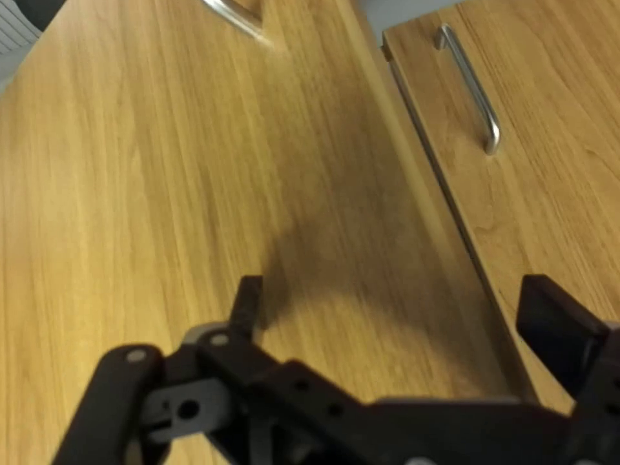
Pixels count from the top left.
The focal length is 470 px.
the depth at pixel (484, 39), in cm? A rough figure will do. It's roughly 39 cm from the lens.
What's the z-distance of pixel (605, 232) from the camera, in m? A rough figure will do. Maybe 0.32 m.
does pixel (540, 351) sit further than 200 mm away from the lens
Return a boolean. False
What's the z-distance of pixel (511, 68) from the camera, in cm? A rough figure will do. Roughly 37 cm from the viewpoint.
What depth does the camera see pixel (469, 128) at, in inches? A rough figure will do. Close to 14 in.
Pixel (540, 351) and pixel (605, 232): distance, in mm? The distance is about 216 mm.
